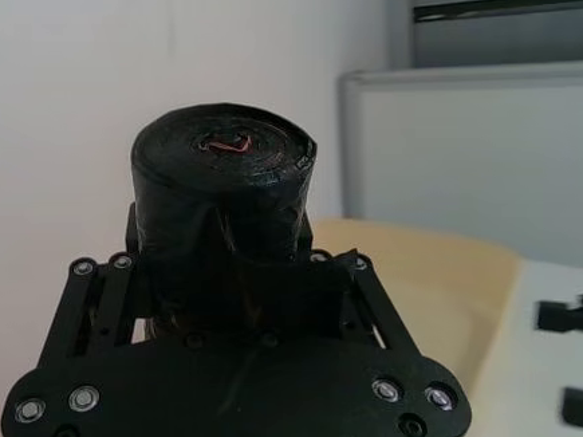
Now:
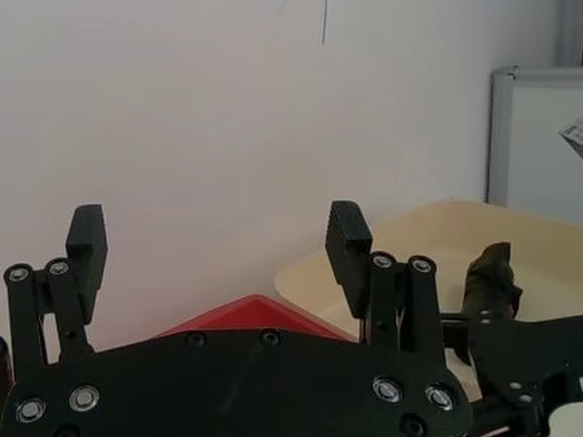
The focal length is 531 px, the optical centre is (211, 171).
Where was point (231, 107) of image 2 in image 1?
[70, 144]
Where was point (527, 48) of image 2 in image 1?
[368, 52]
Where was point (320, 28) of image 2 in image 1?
[170, 41]
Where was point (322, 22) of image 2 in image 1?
[170, 33]
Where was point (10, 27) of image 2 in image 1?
out of view
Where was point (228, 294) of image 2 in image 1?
hidden
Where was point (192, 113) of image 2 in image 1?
[19, 157]
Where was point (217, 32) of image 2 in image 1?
[44, 52]
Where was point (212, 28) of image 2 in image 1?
[36, 47]
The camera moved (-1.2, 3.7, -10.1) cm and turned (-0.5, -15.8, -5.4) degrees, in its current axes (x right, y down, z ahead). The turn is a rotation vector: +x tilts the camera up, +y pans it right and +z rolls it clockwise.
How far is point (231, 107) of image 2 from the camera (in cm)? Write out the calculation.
Same point in image 1: (70, 144)
Lens distortion: small
Without the rotation = (70, 144) rotated by (0.5, 15.8, 5.4) degrees = (223, 134)
Shift in y = 134 - 107 = 27 px
Pixels from centre = 134 - 171 = -37 px
Depth = (focal length * move down - pixels from centre * move ahead) / shift = (531 * 3.7 - (-37) * (-10.1)) / 27 = (1964.7 - 373.7) / 27 = 1591 / 27 = 58.9 cm
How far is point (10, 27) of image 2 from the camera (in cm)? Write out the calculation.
Same point in image 1: out of view, so can't triangulate
Depth ~ 43.6 cm
